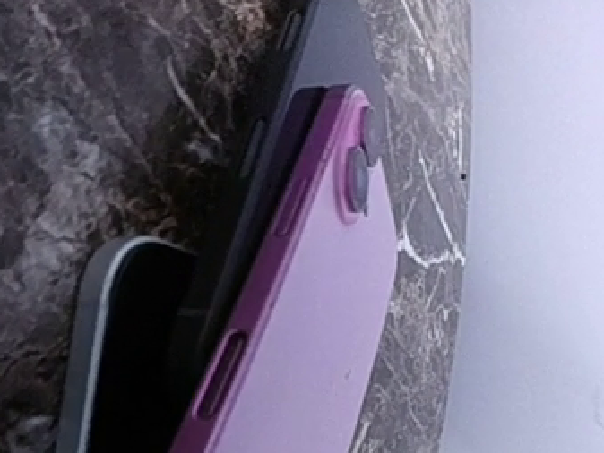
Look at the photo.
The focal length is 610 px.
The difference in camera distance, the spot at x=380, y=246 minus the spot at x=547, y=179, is -27.0 centimetres.
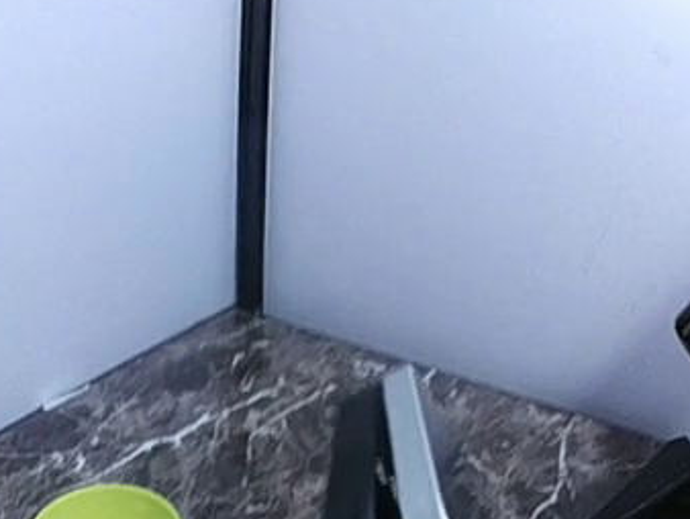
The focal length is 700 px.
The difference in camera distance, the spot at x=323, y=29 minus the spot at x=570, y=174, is 11.4 centimetres.
